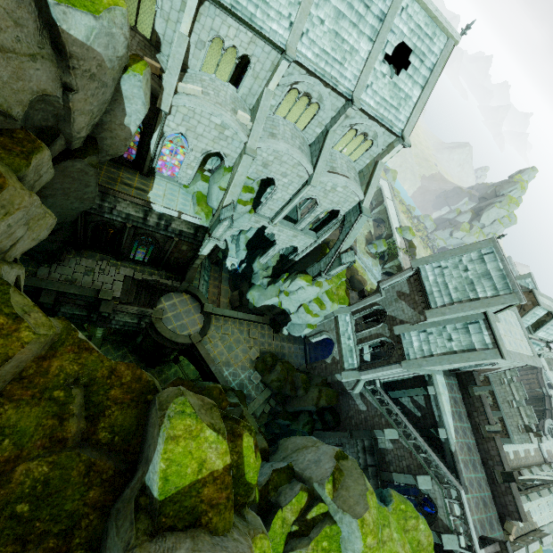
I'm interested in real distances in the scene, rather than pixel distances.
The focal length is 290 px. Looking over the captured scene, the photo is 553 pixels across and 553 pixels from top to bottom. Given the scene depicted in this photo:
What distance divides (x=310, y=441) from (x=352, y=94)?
24.1 m

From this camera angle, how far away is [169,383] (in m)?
15.1

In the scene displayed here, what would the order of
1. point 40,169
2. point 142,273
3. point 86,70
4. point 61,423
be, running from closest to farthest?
1. point 61,423
2. point 86,70
3. point 40,169
4. point 142,273

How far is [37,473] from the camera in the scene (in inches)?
307

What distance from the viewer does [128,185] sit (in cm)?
2114

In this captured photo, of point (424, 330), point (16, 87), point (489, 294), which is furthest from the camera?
point (424, 330)

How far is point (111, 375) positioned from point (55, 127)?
1116 centimetres

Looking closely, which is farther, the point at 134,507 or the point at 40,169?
the point at 40,169

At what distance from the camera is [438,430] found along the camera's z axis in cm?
2335

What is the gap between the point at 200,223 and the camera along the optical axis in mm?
23702

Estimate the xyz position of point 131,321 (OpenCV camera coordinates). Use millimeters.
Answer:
(-13186, 4116, 25765)

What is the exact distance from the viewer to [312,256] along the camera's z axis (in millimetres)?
32766

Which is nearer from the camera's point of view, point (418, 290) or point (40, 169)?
point (40, 169)

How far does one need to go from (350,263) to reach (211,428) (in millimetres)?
20503

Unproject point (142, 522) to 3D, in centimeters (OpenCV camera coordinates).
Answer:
(-354, 649, 743)

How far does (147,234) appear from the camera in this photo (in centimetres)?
2303

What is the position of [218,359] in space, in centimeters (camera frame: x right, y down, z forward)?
(-587, 840, 2853)

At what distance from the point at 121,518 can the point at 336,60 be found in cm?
2612

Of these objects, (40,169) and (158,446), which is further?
(40,169)

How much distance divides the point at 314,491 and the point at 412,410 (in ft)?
52.8

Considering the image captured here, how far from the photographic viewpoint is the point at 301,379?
29.4 m

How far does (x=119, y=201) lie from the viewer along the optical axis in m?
20.9

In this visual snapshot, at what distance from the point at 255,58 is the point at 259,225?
13313 mm
